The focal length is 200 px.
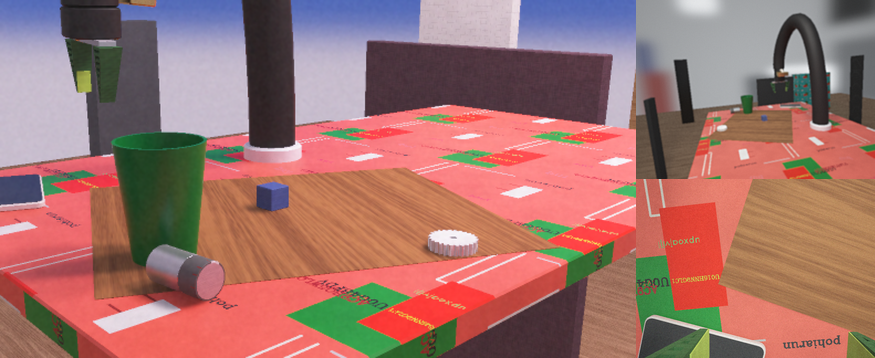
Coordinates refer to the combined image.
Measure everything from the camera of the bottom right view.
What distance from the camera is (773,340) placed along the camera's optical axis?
0.236 m

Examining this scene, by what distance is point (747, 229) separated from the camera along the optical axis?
22.5 centimetres

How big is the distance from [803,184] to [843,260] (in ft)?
0.316

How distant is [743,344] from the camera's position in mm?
231

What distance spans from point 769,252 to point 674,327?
0.142m

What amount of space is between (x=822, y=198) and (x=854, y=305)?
0.420ft

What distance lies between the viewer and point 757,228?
8.79 inches

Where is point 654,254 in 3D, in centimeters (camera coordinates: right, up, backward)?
(-11.7, 1.7, -23.8)

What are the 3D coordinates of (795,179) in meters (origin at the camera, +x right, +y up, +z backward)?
(0.044, 0.099, -0.214)

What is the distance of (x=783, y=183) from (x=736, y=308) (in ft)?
0.501

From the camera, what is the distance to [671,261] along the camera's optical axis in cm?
23.7

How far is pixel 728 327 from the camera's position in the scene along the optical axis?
0.240m

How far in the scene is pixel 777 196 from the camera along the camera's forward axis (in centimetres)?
21.8

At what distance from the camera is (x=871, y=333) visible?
0.735 ft

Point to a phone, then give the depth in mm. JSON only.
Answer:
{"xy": [676, 330], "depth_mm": 237}
